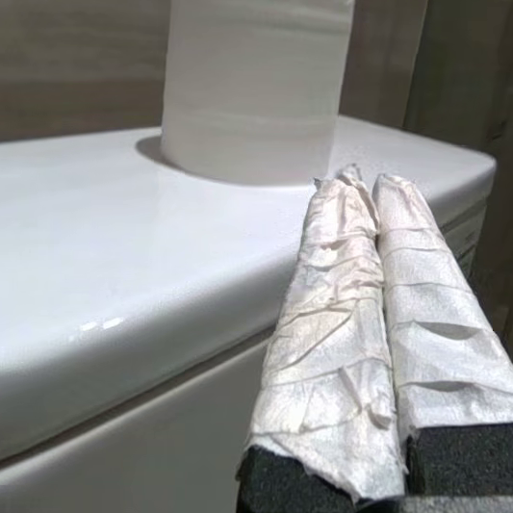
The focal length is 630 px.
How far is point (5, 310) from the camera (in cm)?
15.9
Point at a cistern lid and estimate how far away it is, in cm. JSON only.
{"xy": [28, 254], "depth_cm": 19.0}
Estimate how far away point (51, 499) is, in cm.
15.6
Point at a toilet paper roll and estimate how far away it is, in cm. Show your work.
Pixel: (254, 67)
Endpoints: (166, 63), (342, 89)
Apparent size = sqrt((342 - 166)^2 + (89 - 63)^2) = 178 px
Real size: about 8.7 cm
Depth = focal length * real size / apparent size = 630 * 8.7 / 178 = 30.8 cm
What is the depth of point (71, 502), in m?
0.16
